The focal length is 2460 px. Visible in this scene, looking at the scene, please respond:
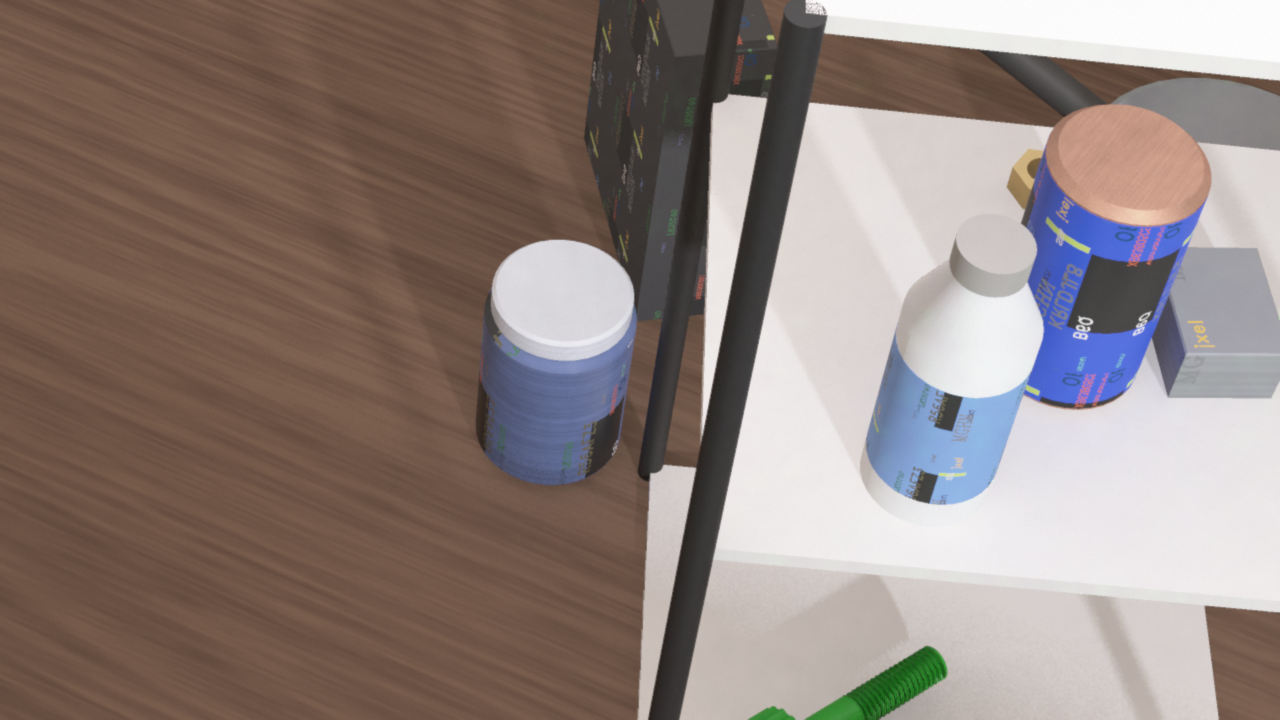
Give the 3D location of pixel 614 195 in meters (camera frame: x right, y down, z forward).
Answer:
(-0.015, -0.097, 1.453)

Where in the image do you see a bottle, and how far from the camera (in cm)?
[955, 377], 92.2 cm

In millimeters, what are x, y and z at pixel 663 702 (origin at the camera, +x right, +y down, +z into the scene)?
(10, 146, 1051)

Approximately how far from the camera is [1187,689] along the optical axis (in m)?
1.297

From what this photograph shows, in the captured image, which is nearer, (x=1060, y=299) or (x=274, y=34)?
(x=1060, y=299)

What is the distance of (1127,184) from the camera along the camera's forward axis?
3.133 feet

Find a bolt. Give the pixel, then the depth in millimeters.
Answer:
[879, 690], 1240 millimeters

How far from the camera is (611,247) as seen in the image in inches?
57.80

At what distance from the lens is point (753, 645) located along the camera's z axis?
128.7 centimetres

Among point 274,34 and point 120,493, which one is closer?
point 120,493

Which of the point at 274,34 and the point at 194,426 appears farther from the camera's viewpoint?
the point at 274,34

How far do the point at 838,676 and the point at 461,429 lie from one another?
0.834 feet

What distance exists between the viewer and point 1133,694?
1291 mm

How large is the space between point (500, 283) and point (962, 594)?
0.981 feet

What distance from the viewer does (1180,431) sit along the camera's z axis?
1.038 metres

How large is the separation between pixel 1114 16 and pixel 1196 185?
0.664ft

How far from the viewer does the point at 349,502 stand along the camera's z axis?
1.330m

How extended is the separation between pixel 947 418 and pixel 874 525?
0.071 metres

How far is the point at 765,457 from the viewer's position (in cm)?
100.7
